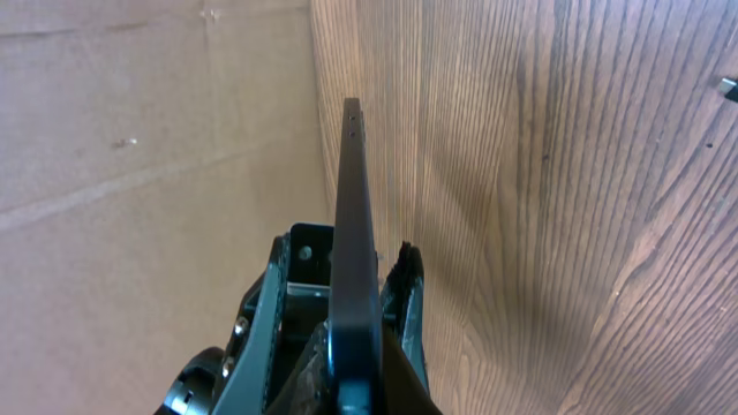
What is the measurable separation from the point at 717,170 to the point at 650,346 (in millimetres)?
163

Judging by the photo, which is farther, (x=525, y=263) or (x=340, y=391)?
(x=525, y=263)

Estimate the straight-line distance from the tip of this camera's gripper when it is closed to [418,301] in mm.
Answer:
59

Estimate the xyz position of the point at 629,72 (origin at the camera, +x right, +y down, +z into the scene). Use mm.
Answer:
(176, -90, 248)

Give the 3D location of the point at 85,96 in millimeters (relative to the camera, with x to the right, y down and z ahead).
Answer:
(-235, -93, 311)

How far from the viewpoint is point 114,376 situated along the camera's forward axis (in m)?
0.419

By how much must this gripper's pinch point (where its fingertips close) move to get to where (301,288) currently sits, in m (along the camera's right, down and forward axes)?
(-0.038, 0.014, 0.127)

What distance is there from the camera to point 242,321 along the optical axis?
181 millimetres

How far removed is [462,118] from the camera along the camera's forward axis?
35.0 centimetres

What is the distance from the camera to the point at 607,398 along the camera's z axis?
0.368 metres

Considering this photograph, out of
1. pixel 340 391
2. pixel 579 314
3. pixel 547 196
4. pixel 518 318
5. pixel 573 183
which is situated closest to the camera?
pixel 340 391

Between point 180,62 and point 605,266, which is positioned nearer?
point 605,266

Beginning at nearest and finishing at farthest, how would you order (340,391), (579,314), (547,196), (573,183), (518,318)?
(340,391) → (573,183) → (547,196) → (579,314) → (518,318)

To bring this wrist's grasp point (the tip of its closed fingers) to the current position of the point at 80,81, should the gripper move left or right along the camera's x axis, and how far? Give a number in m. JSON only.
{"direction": "left", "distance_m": 0.235}

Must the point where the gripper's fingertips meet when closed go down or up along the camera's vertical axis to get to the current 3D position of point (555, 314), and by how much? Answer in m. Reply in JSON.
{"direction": "down", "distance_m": 0.072}

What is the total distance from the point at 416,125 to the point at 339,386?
0.354m

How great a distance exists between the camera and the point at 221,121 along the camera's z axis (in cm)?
40.6

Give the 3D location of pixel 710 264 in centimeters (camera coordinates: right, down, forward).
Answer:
(24.4, 4.1, 26.1)

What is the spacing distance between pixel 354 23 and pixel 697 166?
1.049 feet

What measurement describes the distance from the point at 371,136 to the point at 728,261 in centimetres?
33.0

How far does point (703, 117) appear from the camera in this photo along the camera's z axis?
23.2 cm

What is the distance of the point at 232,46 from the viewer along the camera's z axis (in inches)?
15.15

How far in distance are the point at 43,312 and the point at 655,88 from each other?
0.530 m

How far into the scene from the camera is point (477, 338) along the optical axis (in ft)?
1.518

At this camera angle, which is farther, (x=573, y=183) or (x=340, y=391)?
(x=573, y=183)

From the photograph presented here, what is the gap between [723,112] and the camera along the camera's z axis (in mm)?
225

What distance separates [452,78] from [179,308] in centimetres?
40.2
